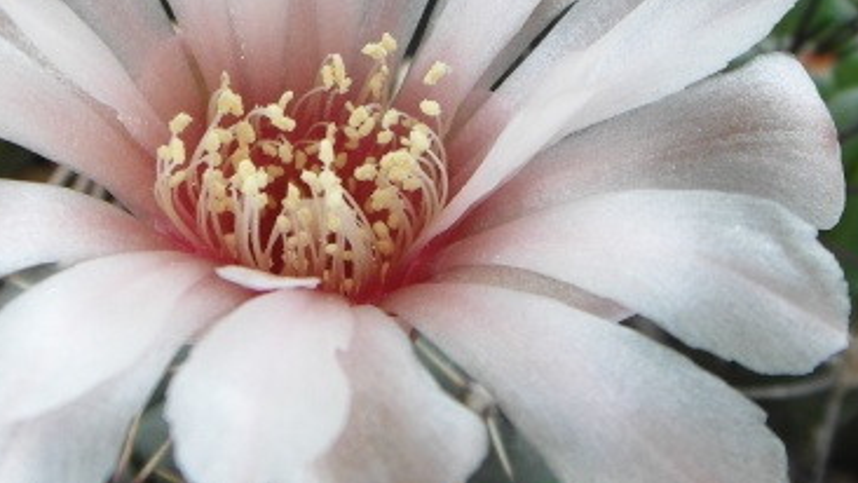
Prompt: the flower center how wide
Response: ~1.6 cm

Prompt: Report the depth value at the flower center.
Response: ~12.6 cm

